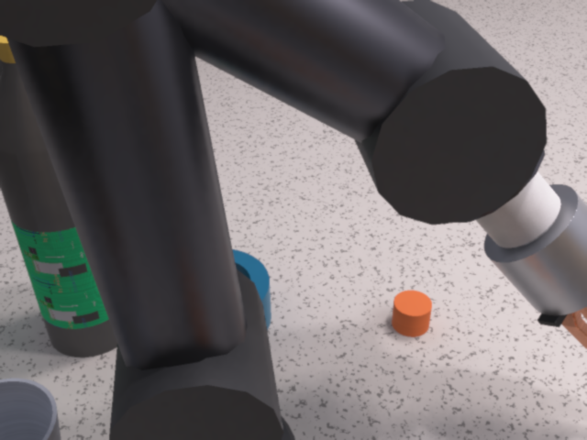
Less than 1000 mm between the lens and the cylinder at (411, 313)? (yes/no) Yes
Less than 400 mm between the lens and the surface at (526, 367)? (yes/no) No
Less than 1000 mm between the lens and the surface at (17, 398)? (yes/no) Yes
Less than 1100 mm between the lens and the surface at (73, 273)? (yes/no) Yes
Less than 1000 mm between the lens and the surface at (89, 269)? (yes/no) Yes
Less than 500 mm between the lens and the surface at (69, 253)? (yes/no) No
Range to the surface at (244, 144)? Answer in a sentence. From the lens, the surface at (244, 144) is about 1003 mm away.
